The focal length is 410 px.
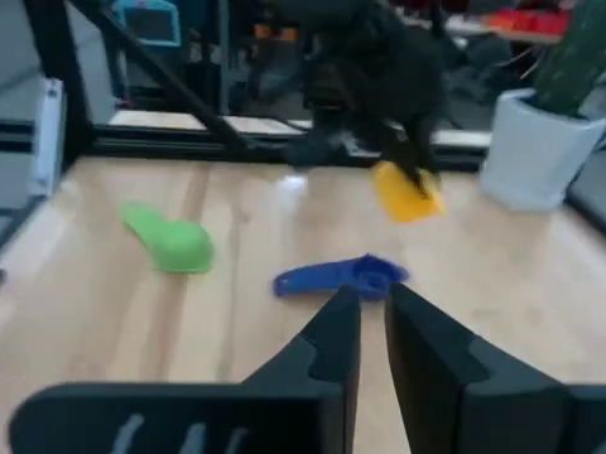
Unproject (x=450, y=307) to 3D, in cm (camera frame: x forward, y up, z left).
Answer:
(39.8, -8.0, -14.7)

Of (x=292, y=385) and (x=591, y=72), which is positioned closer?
(x=292, y=385)

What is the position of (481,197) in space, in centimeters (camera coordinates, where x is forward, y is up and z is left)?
(58.4, 4.4, -26.3)

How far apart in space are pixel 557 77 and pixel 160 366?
0.556 metres

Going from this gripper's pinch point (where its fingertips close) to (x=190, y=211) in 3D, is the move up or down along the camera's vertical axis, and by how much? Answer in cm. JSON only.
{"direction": "up", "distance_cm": 3.8}

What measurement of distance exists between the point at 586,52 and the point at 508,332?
0.357 metres

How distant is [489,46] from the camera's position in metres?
0.294

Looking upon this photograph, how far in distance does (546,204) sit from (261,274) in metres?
0.417

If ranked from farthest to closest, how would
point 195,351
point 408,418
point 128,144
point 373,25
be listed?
point 128,144
point 195,351
point 373,25
point 408,418

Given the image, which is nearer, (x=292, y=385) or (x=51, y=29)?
(x=292, y=385)

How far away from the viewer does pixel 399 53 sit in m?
0.260

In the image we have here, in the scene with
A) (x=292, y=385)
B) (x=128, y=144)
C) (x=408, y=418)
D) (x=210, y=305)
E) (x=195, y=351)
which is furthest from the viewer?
(x=128, y=144)

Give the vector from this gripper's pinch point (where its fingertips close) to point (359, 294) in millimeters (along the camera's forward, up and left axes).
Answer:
(284, -46, -37)

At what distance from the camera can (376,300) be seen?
0.399 m

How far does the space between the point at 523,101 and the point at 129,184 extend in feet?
1.777

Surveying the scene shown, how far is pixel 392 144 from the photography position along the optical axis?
30.9cm

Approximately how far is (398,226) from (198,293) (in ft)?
0.834

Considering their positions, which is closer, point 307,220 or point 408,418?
point 408,418

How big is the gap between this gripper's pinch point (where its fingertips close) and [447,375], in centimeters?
4.8

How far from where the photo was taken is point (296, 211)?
1.715ft

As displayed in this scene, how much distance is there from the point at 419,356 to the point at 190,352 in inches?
11.76

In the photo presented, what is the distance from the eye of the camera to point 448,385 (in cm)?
6.0

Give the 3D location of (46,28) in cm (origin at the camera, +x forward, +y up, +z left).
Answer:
(50.1, 23.5, 30.3)

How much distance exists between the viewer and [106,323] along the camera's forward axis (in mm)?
359

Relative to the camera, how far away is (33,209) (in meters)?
0.491

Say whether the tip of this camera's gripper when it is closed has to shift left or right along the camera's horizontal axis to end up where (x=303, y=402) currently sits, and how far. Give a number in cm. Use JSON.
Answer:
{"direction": "left", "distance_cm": 1.8}

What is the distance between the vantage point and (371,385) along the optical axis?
322mm
